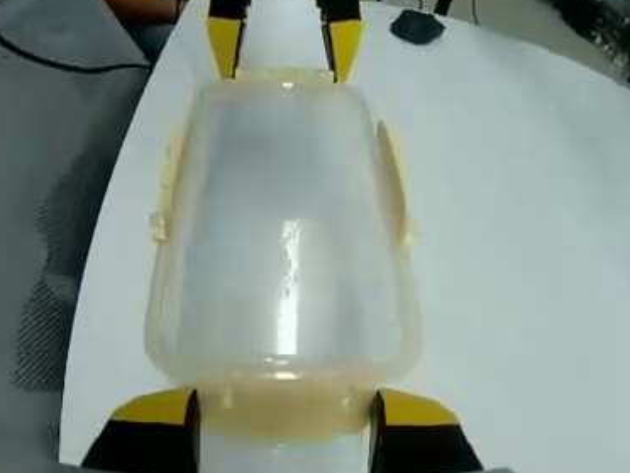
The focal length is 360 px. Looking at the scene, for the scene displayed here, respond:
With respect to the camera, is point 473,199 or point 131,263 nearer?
point 131,263

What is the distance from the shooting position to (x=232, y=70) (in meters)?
0.20

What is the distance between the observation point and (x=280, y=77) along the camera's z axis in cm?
20.6

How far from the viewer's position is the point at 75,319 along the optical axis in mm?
215

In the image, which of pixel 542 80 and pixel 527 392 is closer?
pixel 527 392

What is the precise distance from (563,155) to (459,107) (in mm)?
166

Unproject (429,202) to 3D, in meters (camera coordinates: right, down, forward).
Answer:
(0.104, -0.029, 0.312)

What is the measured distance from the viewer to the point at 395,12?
19.82 inches

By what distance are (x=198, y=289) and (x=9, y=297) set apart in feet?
0.57

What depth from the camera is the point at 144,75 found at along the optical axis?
14.38 inches

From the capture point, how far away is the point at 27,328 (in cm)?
20.5

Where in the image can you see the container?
[281, 229]

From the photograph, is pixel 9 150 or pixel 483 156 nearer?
pixel 9 150

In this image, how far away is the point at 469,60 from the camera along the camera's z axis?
462 mm

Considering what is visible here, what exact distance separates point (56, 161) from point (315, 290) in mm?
264

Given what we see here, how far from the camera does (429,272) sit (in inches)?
10.93

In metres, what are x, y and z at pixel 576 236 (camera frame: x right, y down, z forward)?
(0.296, 0.005, 0.324)

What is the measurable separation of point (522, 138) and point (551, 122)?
99 millimetres
